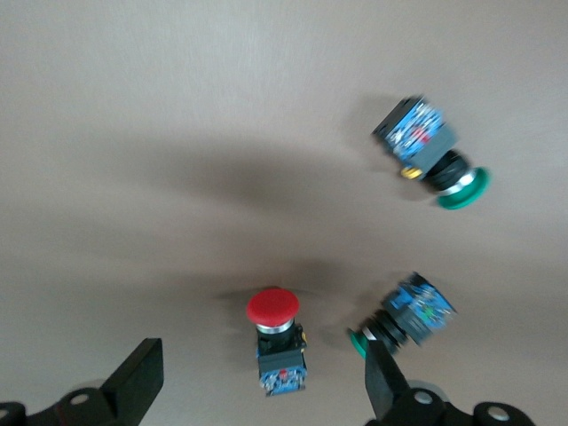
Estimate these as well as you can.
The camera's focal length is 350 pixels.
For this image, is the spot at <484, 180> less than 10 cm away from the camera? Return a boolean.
False
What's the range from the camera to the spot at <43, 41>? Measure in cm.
~20.2 cm
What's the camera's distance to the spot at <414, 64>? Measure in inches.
~9.2 in
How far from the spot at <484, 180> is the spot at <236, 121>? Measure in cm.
~17.3 cm
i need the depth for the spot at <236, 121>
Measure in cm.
~22.9 cm
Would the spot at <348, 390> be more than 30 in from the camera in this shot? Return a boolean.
False
